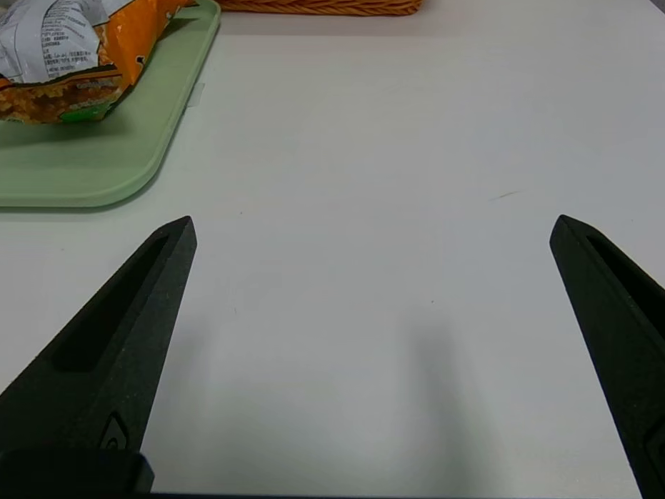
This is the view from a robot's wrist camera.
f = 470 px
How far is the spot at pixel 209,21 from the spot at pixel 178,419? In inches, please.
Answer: Close to 14.1 in.
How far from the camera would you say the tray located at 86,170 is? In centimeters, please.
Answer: Looks like 27.0 cm.
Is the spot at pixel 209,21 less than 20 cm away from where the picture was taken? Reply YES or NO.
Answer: NO.
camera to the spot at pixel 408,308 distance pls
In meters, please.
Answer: 0.204 m from the camera.
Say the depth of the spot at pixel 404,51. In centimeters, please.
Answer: Maybe 37.7 cm.
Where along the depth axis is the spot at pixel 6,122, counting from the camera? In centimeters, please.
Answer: 30.4 cm, roughly.
